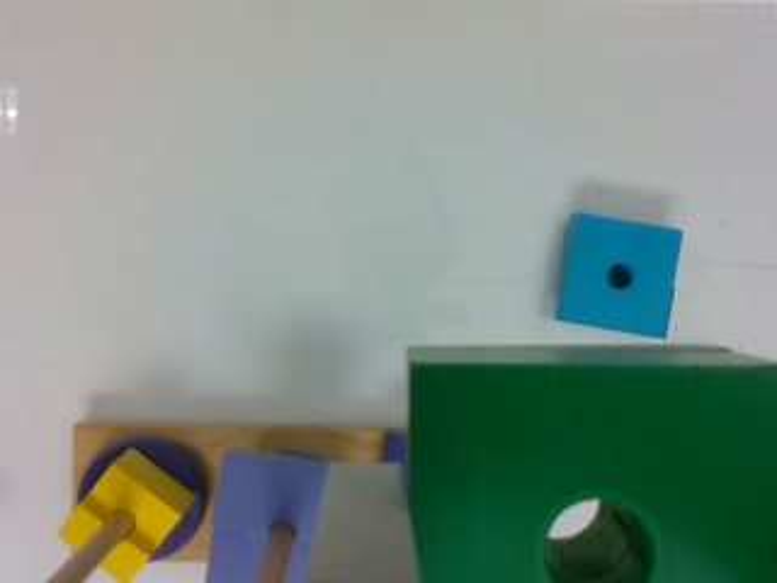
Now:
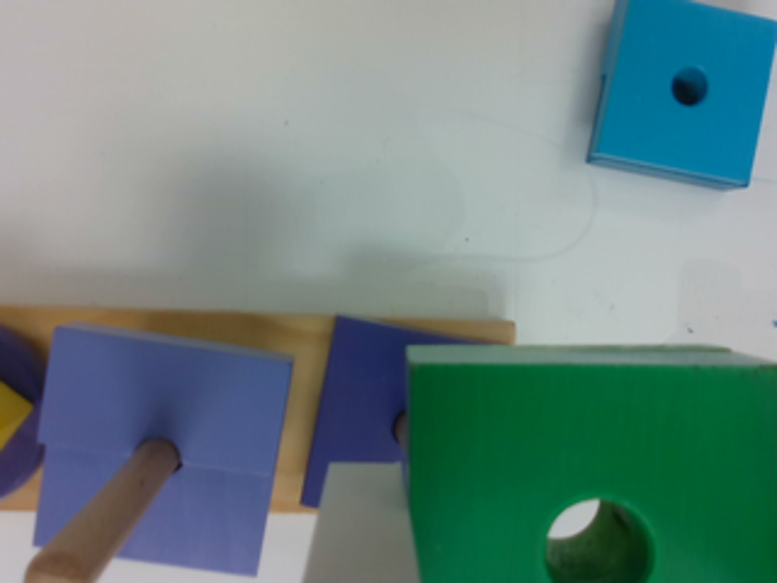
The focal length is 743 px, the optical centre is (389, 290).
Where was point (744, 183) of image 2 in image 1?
[663, 335]
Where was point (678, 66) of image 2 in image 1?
[612, 262]
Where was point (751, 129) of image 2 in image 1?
[665, 302]
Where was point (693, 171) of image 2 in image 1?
[625, 330]
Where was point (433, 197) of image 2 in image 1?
[450, 345]
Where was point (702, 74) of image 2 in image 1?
[629, 267]
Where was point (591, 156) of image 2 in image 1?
[558, 315]
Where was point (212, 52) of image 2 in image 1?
[302, 253]
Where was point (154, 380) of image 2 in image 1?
[280, 486]
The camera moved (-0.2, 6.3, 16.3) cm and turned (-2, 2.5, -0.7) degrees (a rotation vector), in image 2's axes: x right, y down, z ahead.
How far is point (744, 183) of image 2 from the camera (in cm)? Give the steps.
Match in image 1: (663, 335)
Lens distortion: small
With the camera's turn undone = (663, 335) rotated by (2, -2.5, 0.7) degrees = (626, 312)
Shift in y = 312 - 183 = 129 px
Pixels from centre = 312 - 290 = 22 px
Depth = (focal length * move down - pixels from centre * move ahead) / shift = (743 * 6.3 - 22 * 16.3) / 129 = (4680.9 - 358.6) / 129 = 4322.3 / 129 = 33.5 cm
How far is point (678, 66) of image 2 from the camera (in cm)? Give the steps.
Match in image 1: (612, 262)
Lens distortion: small
With the camera's turn undone = (612, 262) rotated by (2, -2.5, 0.7) degrees = (578, 239)
Shift in y = 239 - 66 = 173 px
Pixels from centre = 239 - 290 = -51 px
Depth = (focal length * move down - pixels from centre * move ahead) / shift = (743 * 6.3 - (-51) * 16.3) / 173 = (4680.9 - (-831.3)) / 173 = 5512.2 / 173 = 31.9 cm
